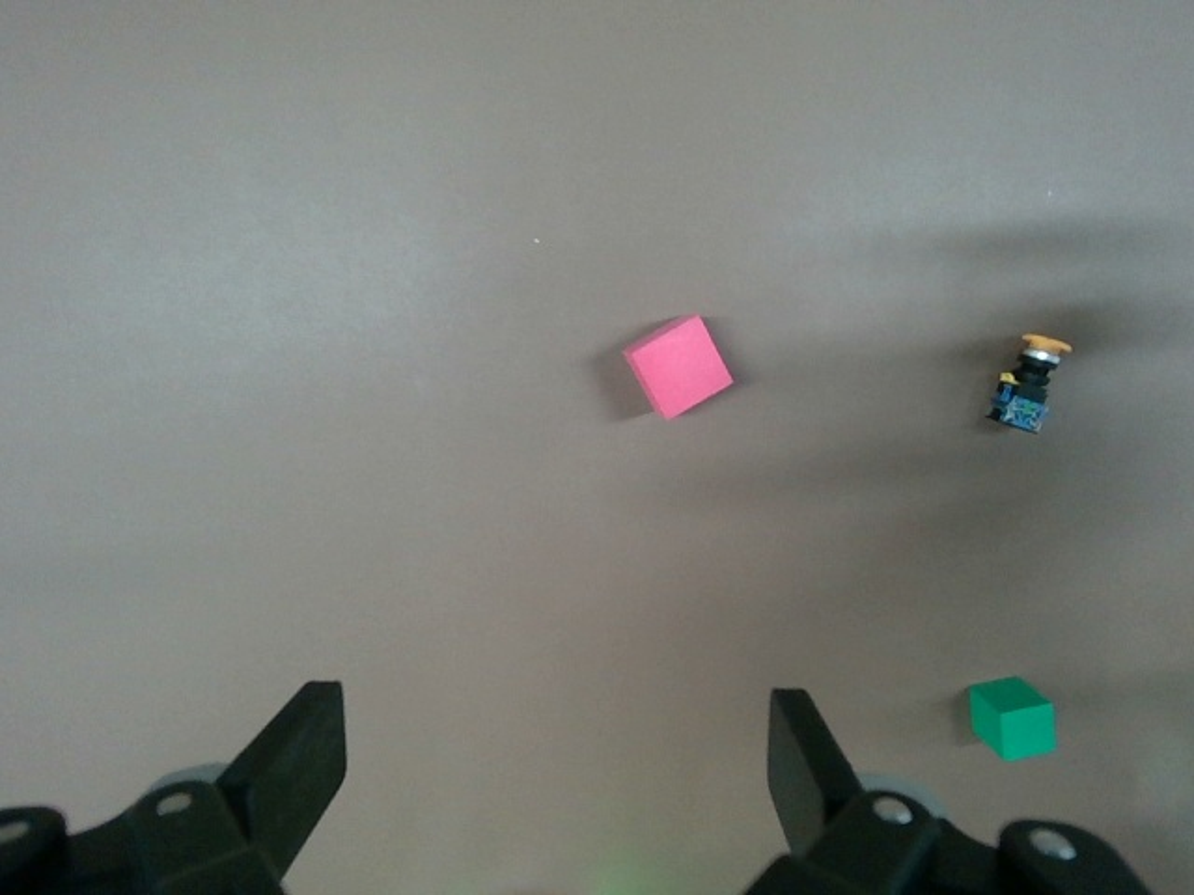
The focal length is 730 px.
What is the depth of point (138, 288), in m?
0.565
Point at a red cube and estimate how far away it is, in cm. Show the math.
Position in the image: (674, 368)
Edge pixels: (658, 328), (699, 404)
Size in the image = sqrt((699 - 658)^2 + (404 - 328)^2) = 86 px
True size: about 6.5 cm
Distance = focal length * true size / size in the image = 730 * 6.5 / 86 = 55.2 cm
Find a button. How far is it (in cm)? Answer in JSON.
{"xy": [1027, 385], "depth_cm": 60.7}
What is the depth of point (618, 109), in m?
0.567
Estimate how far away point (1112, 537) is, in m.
0.670
